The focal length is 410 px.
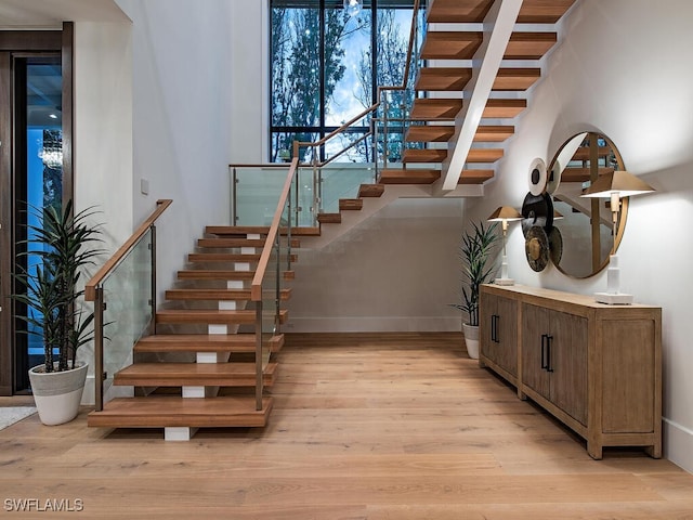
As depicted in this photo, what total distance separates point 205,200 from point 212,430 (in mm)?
3154

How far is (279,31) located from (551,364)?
7.10 m

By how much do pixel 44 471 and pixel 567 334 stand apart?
3.19 metres

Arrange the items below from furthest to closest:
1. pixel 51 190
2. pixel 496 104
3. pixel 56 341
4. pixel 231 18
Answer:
pixel 231 18 > pixel 496 104 > pixel 51 190 > pixel 56 341

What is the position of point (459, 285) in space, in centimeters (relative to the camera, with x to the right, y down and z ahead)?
(175, 39, 638)

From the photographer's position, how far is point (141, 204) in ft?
11.4

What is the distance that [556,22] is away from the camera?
142 inches

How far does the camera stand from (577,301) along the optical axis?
263cm

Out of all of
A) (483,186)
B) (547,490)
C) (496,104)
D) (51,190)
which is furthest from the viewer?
(483,186)

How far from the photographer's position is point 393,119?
16.9 feet

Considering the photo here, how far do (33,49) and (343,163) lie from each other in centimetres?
362

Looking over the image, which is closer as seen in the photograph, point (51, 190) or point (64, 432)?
point (64, 432)

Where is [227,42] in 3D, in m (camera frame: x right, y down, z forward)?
(-1.90, -3.48, 6.59)

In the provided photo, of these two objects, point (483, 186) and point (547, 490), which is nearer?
point (547, 490)

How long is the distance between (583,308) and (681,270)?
54cm

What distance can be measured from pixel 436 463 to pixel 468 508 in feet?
1.36

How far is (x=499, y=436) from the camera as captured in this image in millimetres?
2705

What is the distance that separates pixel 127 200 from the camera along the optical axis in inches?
130

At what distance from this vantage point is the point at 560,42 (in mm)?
3574

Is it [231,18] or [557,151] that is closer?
[557,151]

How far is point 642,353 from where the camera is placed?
2350 mm

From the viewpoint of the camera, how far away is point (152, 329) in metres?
3.52

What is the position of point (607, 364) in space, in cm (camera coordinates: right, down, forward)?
(149, 60, 234)
